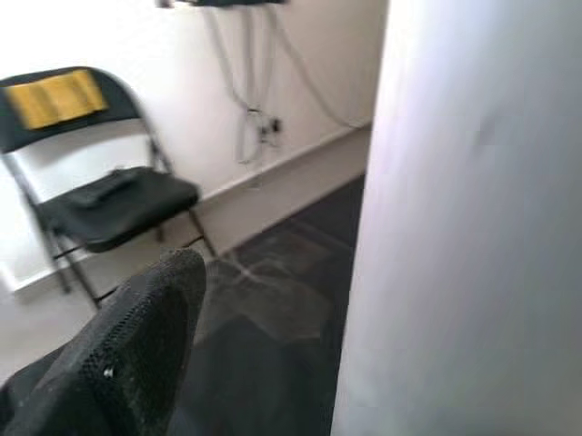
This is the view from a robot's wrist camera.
sensor-to-pixel column 118, row 373 distance: 6 centimeters.
pixel column 152, row 354 range from camera: 7 centimeters.
pixel column 286, row 261 rearward offset from pixel column 568, row 59: 33 centimeters.
closer: pixel column 177, row 295 or pixel column 305, row 298: Pixel column 177, row 295.
depth at pixel column 554, row 43: 7 centimeters.
distance from pixel column 177, row 295 to pixel column 118, row 373: 2 centimeters.
